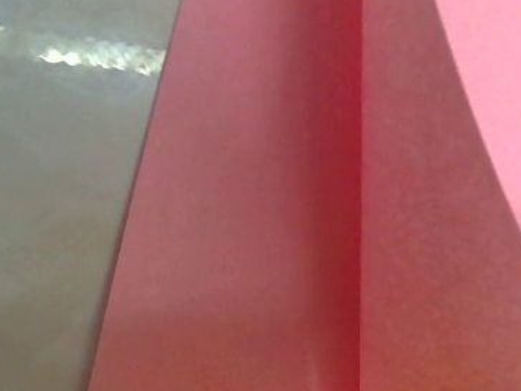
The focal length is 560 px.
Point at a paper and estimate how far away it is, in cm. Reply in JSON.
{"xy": [231, 323], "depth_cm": 7.9}
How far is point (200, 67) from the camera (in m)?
0.063
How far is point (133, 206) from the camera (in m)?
0.064
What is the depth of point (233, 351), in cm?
8.1
